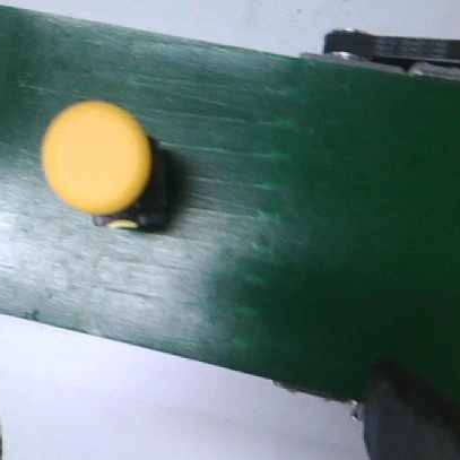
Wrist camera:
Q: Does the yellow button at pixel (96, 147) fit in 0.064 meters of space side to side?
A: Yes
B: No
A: A
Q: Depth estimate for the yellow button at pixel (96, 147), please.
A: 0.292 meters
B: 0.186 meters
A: B
